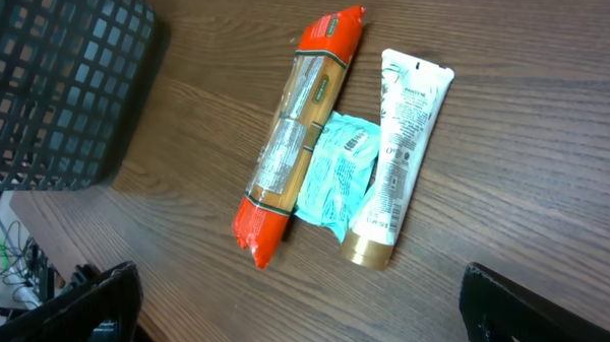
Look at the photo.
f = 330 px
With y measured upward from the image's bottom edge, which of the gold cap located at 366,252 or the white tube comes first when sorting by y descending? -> the white tube
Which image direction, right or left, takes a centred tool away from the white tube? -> left
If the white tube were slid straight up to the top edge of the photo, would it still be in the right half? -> yes
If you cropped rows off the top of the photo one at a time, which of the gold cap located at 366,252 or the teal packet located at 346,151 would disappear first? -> the teal packet
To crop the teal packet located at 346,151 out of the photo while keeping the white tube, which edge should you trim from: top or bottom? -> bottom
